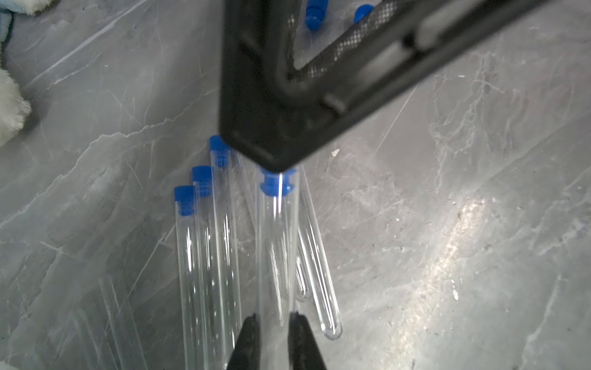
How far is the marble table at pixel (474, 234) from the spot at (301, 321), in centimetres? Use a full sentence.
The marble table at pixel (474, 234) and the spot at (301, 321) sit about 13.7 centimetres from each other.

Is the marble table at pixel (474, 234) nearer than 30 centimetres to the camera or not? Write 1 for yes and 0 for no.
1

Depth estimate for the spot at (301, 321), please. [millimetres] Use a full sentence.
The spot at (301, 321) lies at roughly 88 millimetres from the camera.

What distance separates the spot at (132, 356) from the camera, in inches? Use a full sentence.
The distance between the lens and the spot at (132, 356) is 7.0 inches.

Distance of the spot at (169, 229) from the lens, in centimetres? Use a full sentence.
The spot at (169, 229) has a depth from the camera of 18.8 centimetres.

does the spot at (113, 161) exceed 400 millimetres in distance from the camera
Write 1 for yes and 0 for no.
0

